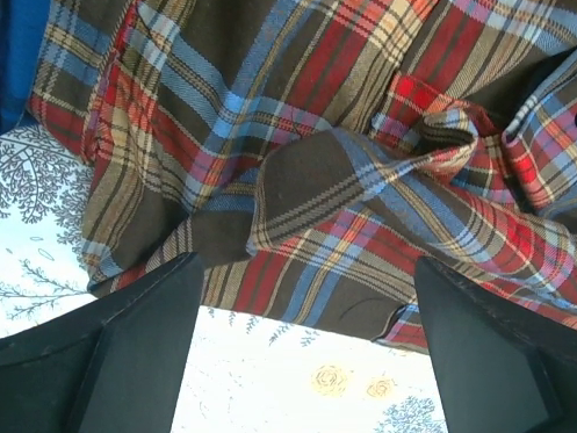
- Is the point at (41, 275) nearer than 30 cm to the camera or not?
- Yep
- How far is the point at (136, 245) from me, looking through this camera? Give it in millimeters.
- 217 mm
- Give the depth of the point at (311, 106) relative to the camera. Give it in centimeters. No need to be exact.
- 20 cm
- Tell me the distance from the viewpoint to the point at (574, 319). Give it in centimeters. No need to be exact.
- 29 cm
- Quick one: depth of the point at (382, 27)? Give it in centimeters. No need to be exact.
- 19 cm
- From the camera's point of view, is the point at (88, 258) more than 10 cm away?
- Yep
